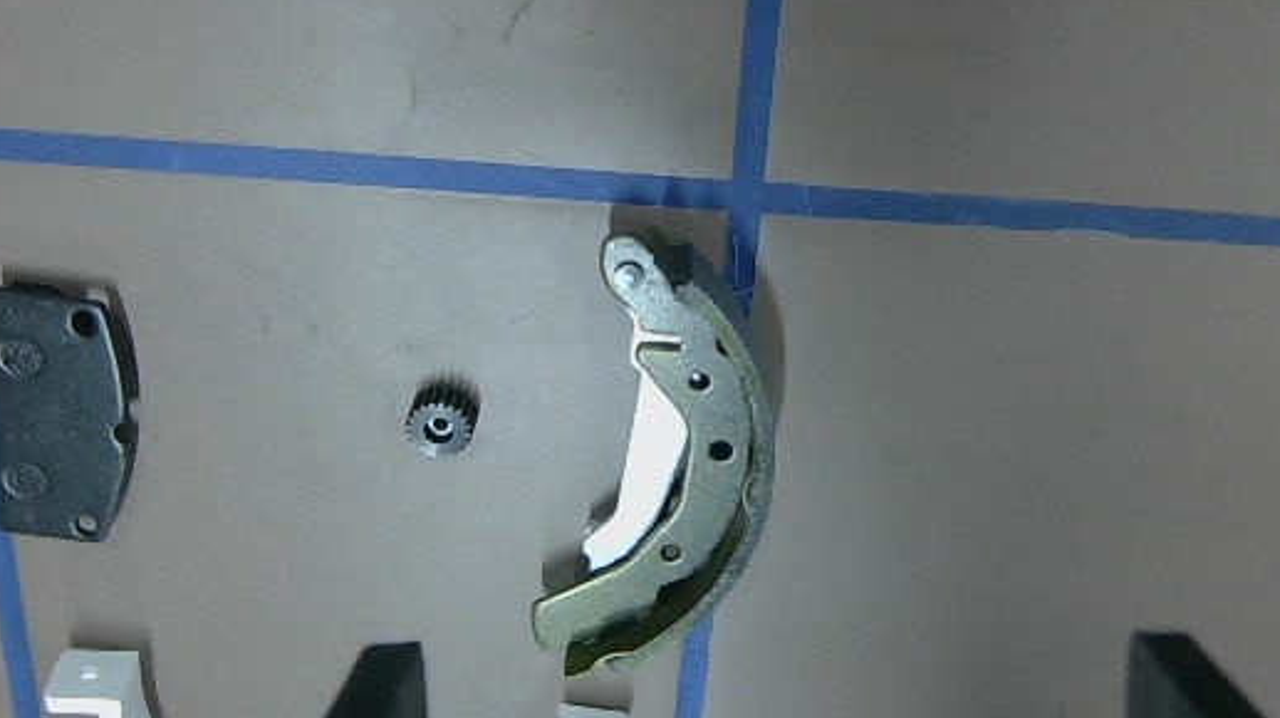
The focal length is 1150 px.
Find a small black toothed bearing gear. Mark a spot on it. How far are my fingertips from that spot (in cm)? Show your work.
Where the fingertips would meet: pixel (769, 661), depth ≈ 16.0 cm
Small black toothed bearing gear: pixel (444, 407), depth ≈ 36.4 cm
Forward = object depth − fingertip depth = 36.4 − 16.0 = 20.4 cm
Right of the fingertips ≈ -8.7 cm
Down from the fingertips ≈ -0.7 cm
Distance = √(forward² + right² + down²) = √(20.4² + (-8.7)² + (-0.7)²) = 22.2 cm
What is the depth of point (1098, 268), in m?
0.363
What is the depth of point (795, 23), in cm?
33.1
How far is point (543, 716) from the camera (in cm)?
42.8
